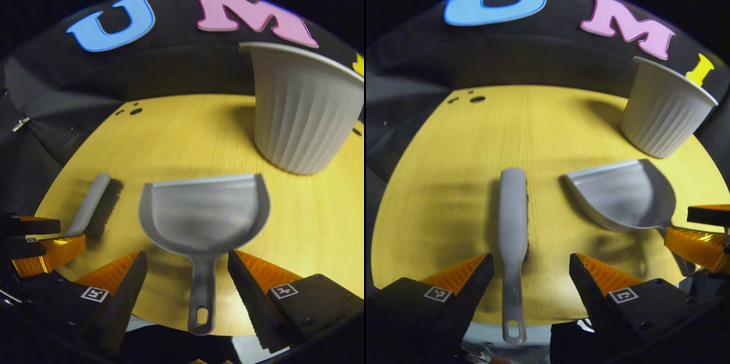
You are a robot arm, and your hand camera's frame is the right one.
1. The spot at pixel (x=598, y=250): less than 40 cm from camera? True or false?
true
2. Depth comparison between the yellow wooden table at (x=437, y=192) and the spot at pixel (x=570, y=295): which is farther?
The yellow wooden table at (x=437, y=192) is further away.
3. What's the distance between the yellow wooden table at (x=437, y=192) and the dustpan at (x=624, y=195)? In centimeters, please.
About 28.1 cm.
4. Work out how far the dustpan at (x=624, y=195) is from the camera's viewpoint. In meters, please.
I'd say 0.231 m.
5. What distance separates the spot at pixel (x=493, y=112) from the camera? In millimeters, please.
Looks like 304 mm.
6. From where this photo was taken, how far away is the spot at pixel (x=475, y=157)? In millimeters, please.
Looks like 227 mm.
